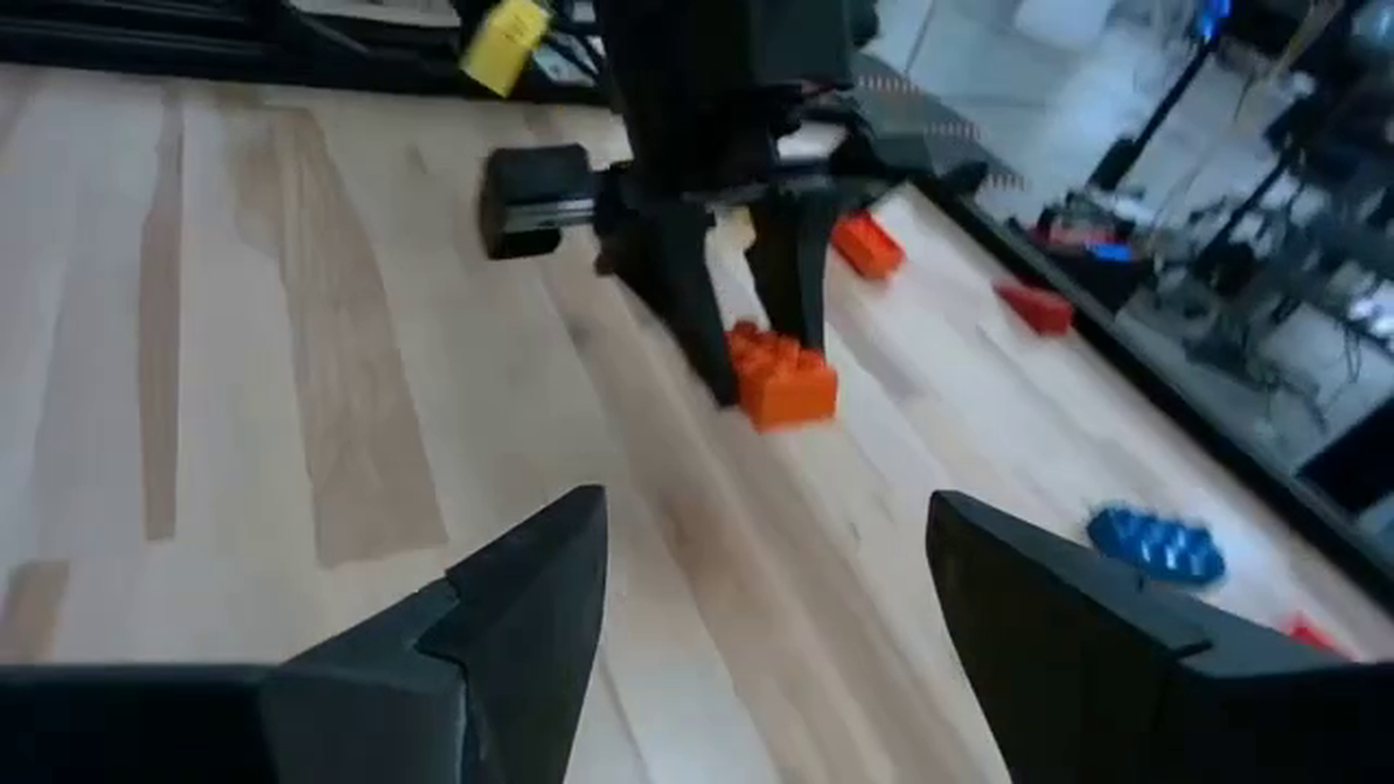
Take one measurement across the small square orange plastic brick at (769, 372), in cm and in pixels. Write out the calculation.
Real span ≈ 3.2 cm
Edge pixels: (740, 379), (823, 361)
Span in the image = √((823 − 740)² + (379 − 361)²) = 85 px
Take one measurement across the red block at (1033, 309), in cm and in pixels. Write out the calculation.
Real span ≈ 5.1 cm
Edge pixels: (1003, 299), (1069, 321)
Span in the image = √((1069 − 1003)² + (321 − 299)²) = 70 px
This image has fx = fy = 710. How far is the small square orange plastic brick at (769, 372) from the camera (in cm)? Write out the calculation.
Distance from the camera = focal length × real span / span in the image = 710 × 3.2 / 85 = 26.7 cm
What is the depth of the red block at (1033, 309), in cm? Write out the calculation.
Distance from the camera = focal length × real span / span in the image = 710 × 5.1 / 70 = 51.7 cm
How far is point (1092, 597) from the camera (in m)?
0.069
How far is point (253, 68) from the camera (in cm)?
49.0
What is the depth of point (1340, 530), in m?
0.434
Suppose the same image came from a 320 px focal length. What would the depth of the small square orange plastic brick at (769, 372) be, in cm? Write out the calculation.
Distance from the camera = focal length × real span / span in the image = 320 × 3.2 / 85 = 12.0 cm
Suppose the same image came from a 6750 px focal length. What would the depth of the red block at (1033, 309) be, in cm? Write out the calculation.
Distance from the camera = focal length × real span / span in the image = 6750 × 5.1 / 70 = 491.8 cm
